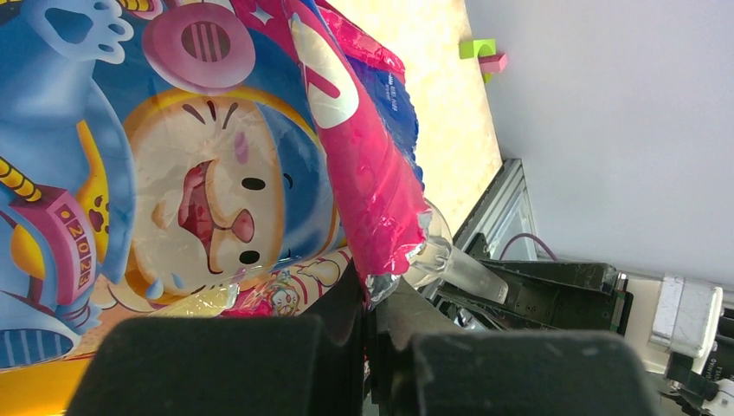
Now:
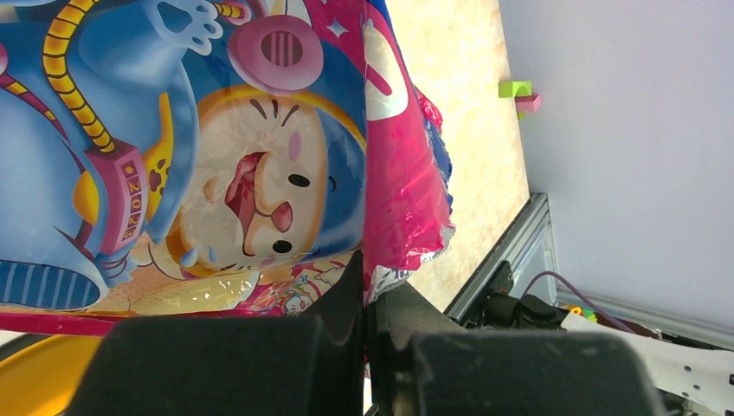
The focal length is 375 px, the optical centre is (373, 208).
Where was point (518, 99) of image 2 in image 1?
[483, 59]
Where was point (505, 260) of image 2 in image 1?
[479, 232]
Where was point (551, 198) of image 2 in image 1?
[526, 163]
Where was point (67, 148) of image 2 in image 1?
out of view
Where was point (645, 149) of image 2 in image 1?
[618, 104]
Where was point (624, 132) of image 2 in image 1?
[596, 87]
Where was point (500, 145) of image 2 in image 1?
[465, 111]
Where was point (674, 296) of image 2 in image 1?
[654, 254]
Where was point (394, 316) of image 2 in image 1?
on the gripper
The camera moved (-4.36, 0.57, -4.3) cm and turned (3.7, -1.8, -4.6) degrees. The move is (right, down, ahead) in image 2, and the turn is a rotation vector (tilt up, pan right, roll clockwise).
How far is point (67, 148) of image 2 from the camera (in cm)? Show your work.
Match in image 1: out of view, so can't triangulate
Depth by eye ≈ 12.6 cm
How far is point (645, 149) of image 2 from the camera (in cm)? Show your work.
Match in image 1: (618, 104)
Lens distortion: small
Corrected for the turn = (618, 104) rotated by (-3.7, 1.8, 4.6) degrees = (638, 148)
Parallax in x = 638 - 645 = -7 px, too small to triangulate
Depth by eye ≈ 66.3 cm
